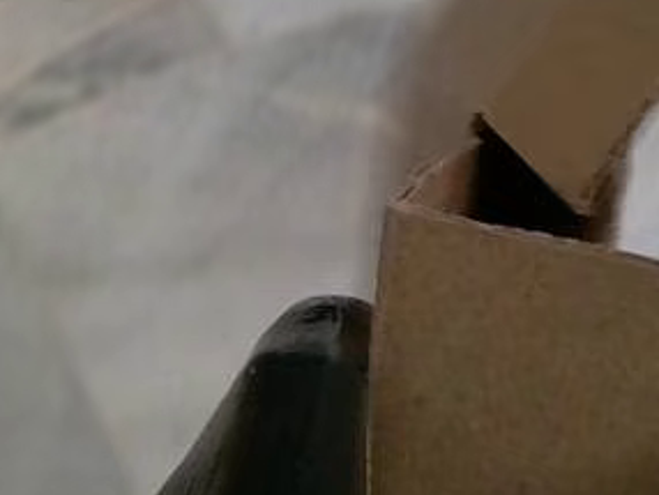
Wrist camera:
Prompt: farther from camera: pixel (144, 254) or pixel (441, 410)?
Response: pixel (144, 254)

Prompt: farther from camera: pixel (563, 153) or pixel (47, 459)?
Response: pixel (47, 459)

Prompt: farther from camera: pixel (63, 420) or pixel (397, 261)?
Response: pixel (63, 420)

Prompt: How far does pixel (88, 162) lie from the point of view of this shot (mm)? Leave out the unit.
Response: 688

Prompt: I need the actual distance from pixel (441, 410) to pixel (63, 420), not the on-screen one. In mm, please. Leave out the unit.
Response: 636

